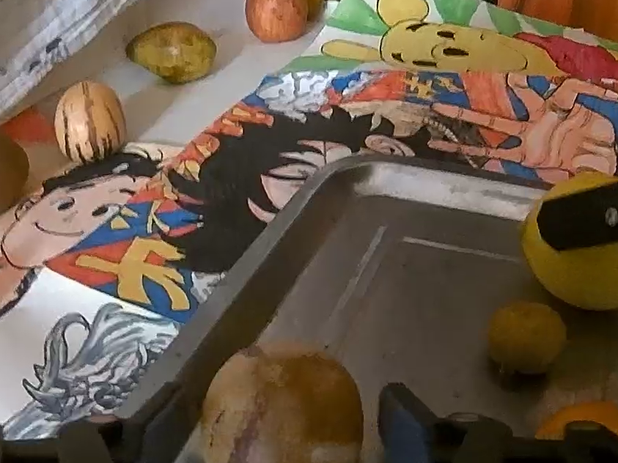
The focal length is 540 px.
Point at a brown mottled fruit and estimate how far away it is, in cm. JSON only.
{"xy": [282, 427], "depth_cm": 12.7}
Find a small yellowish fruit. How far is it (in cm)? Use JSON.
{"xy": [528, 335], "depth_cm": 17.5}
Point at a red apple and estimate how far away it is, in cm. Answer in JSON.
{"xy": [276, 10], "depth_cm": 48.1}
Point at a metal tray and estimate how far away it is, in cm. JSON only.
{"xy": [395, 223], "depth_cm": 26.2}
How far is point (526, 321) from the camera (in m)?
0.177
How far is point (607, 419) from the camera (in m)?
0.135
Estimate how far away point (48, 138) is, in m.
0.364
